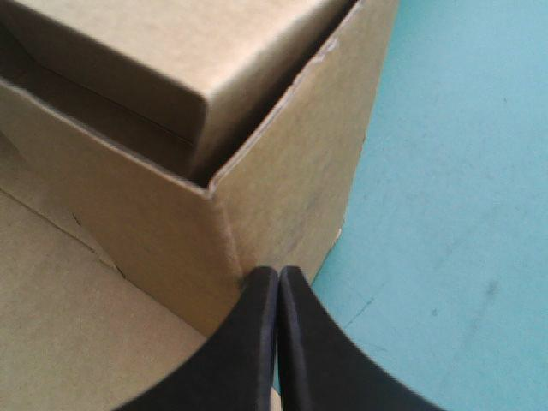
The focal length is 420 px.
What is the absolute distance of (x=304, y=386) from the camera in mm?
65

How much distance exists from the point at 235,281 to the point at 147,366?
5.98 inches

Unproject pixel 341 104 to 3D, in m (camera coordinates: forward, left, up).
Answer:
(0.127, -0.020, 0.025)

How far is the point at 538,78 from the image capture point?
0.325 m

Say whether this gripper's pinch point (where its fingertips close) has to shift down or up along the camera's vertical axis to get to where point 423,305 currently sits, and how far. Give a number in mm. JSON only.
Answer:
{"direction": "down", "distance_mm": 38}

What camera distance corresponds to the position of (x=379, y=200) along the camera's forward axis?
11.05 inches

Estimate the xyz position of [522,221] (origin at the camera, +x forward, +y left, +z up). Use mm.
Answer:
(271, -158, -23)

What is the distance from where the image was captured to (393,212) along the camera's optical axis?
0.907ft

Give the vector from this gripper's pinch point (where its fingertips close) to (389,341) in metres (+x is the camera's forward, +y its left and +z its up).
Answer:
(0.116, -0.064, -0.055)

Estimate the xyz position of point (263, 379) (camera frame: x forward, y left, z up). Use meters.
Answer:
(0.068, 0.002, -0.031)

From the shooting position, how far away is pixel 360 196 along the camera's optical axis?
0.926 ft

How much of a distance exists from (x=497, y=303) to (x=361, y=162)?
0.390 ft

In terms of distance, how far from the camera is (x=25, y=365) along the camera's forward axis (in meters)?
0.239

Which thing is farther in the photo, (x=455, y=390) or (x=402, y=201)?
(x=402, y=201)

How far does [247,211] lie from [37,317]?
0.215m

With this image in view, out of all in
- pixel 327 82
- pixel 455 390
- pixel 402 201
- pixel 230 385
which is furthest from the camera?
pixel 402 201

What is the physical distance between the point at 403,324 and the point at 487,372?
4.8cm

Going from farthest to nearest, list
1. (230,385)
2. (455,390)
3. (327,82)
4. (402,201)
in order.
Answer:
(402,201), (455,390), (327,82), (230,385)

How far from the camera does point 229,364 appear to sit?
7.2cm

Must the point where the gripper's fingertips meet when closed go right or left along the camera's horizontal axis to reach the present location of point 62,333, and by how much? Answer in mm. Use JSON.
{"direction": "left", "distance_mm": 123}

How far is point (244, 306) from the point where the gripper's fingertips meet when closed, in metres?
0.030

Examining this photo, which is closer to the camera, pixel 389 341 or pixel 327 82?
pixel 327 82

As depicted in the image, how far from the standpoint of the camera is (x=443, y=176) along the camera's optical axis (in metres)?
0.288

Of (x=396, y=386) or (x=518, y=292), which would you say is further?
(x=518, y=292)

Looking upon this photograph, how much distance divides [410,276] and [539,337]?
0.244ft

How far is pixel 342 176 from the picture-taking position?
183mm

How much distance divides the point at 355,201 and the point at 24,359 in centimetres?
21.7
